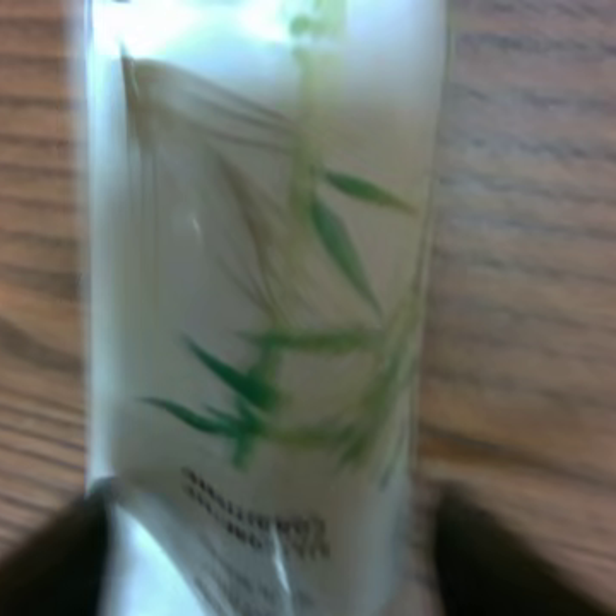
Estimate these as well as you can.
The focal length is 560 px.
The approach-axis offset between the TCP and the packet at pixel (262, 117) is 2.8 centimetres.
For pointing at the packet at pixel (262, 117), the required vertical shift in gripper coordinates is up.
